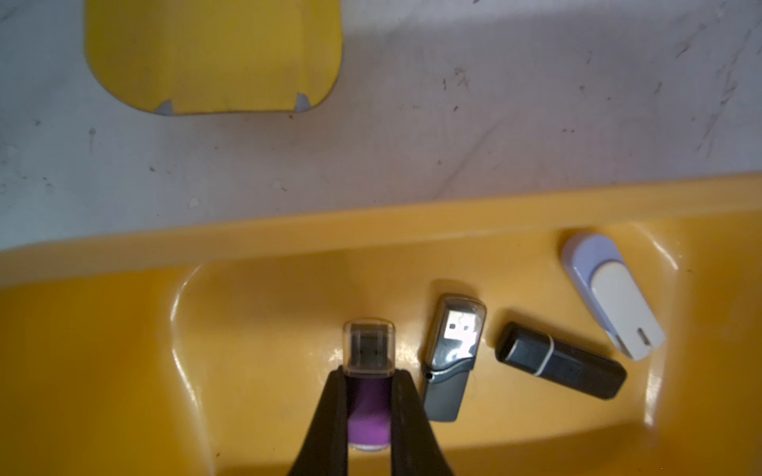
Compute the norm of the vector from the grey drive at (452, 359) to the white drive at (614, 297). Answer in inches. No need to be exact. 3 in.
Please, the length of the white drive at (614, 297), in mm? 59 mm.
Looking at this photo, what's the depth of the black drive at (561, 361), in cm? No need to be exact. 11 cm.
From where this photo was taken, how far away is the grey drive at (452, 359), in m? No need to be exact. 0.11 m.
